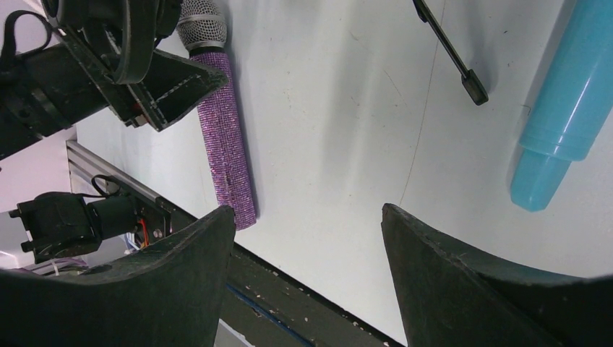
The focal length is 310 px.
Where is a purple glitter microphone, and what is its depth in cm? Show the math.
Location: (201, 28)
Endpoints: (199, 118), (236, 109)
Size in pixels = sqrt((236 - 199)^2 + (118 - 109)^2) = 38 px
Real size: about 3.9 cm
Depth = focal length * real size / size in pixels = 310 * 3.9 / 38 = 31.8 cm
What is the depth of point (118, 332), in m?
0.06
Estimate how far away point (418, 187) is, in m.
0.24
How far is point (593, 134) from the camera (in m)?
0.16
